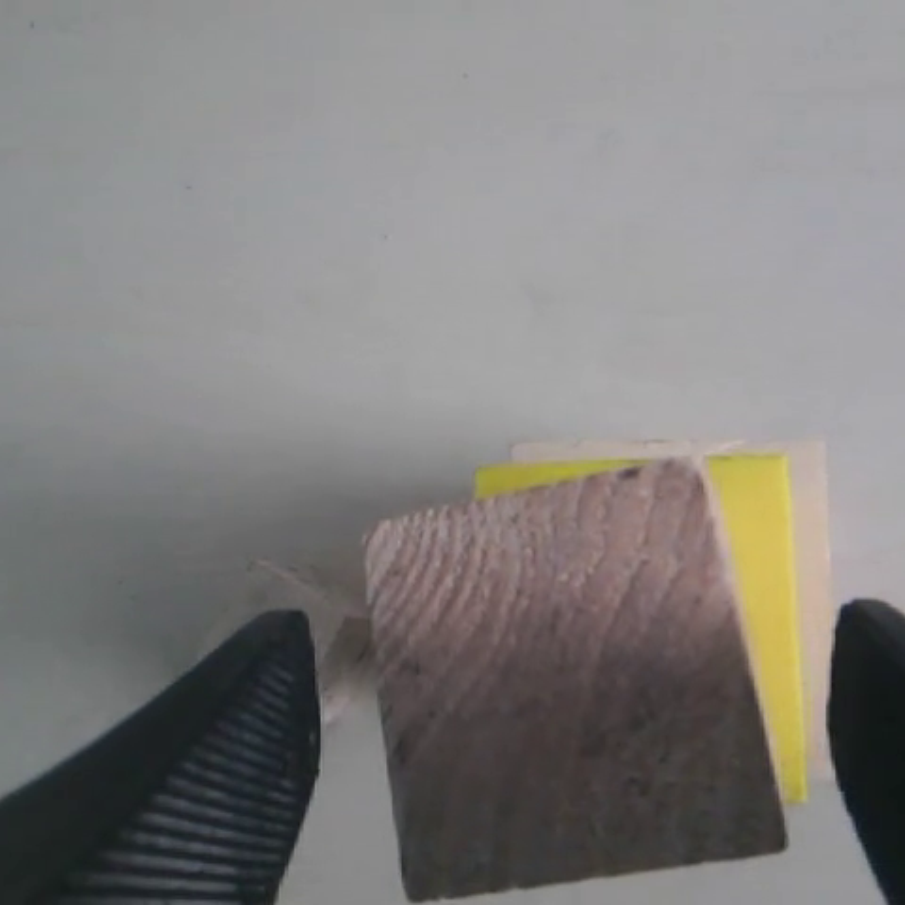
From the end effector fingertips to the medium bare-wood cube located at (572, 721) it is 0.5 centimeters.
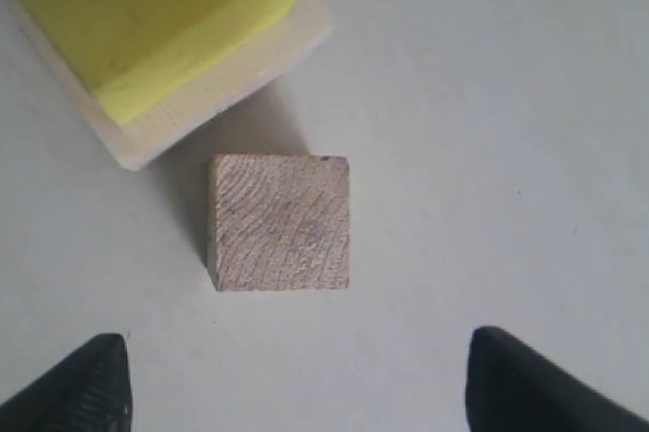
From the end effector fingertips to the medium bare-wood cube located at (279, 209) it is 8.7 centimeters.
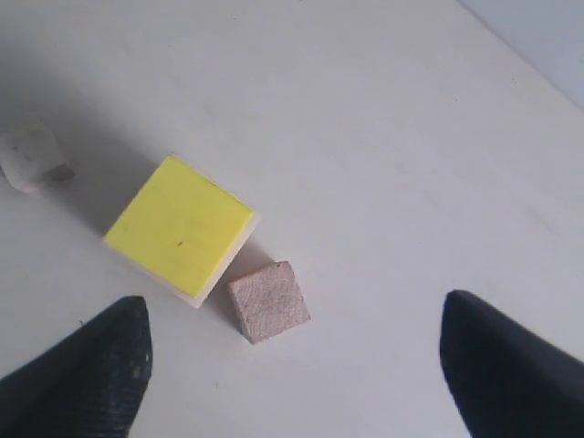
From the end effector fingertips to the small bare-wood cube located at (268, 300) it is 22.9 centimeters.
